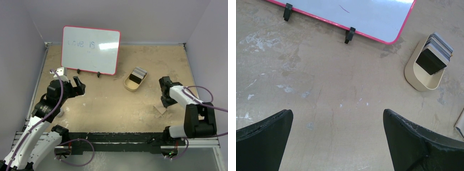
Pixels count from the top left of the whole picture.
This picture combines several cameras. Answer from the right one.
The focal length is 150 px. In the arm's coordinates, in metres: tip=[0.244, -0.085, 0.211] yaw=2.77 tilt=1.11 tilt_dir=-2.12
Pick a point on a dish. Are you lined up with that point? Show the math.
Dish: pixel (415, 76)
Spot straight below the gripper: (309, 119)
Error right in the image ≈ 0.268 m
Error up in the image ≈ 0.117 m
Image right, in the arm's axes = (cos(yaw), sin(yaw)) = (cos(2.77), sin(2.77)) = (-0.932, 0.363)
Image up, in the arm's axes = (-sin(yaw), cos(yaw)) = (-0.363, -0.932)
Move = error right * image right + error up * image up = 0.268 * (-0.932, 0.363) + 0.117 * (-0.363, -0.932) = (-0.292, -0.012) m
Target = tip + move = (0.244, -0.085) + (-0.292, -0.012) = (-0.048, -0.097) m
Distance to move = sqrt((-0.292)^2 + (-0.012)^2) = 0.292 m
Lined up (within 0.02 m)? 0.292 >= 0.02, so no
